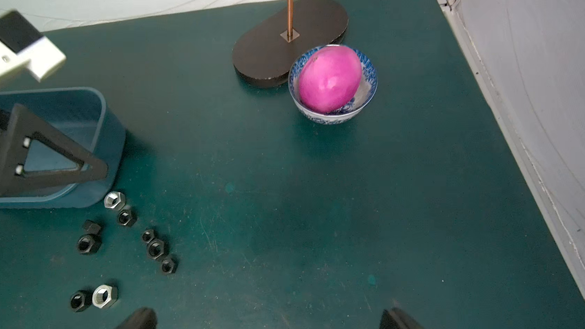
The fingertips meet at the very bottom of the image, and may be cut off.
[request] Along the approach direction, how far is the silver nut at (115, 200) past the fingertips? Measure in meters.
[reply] 0.236 m
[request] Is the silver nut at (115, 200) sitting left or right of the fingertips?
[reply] left
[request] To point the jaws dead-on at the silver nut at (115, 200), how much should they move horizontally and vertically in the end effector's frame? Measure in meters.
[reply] left by 0.219 m / down by 0.078 m
